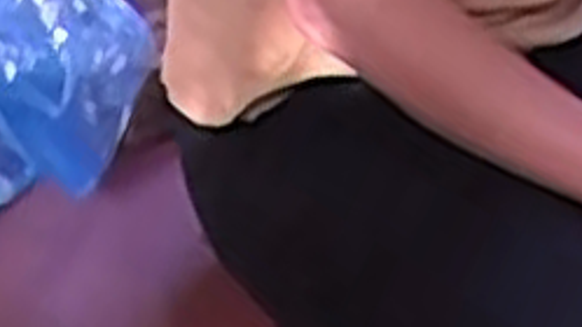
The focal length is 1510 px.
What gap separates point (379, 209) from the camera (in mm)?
830

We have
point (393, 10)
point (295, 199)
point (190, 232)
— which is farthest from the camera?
point (190, 232)

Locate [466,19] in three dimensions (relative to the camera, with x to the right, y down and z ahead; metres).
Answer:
(0.092, -0.075, 0.796)

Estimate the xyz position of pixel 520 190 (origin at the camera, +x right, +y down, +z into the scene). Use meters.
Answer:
(0.123, 0.014, 0.810)

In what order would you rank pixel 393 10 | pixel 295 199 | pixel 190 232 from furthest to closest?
pixel 190 232 → pixel 295 199 → pixel 393 10

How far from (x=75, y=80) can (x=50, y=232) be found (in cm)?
16.3

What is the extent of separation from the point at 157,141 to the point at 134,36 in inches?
6.71

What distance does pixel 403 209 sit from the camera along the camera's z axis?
808 millimetres

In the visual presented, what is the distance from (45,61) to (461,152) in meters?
0.276

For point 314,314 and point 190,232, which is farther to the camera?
point 190,232

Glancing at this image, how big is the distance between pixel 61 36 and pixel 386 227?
9.82 inches

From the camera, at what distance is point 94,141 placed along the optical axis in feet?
3.214

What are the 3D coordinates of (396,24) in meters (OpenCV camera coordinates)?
(0.056, -0.073, 0.803)

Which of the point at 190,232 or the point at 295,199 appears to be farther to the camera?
the point at 190,232

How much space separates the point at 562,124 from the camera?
2.660ft

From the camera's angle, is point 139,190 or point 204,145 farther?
point 139,190

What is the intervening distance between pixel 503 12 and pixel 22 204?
0.402 metres

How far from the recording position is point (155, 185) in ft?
3.541

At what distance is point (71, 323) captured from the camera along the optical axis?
1.023m

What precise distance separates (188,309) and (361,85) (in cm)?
22.0

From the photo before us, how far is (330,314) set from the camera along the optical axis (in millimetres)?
874

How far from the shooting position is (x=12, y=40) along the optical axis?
0.922m

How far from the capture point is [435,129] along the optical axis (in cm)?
82.7
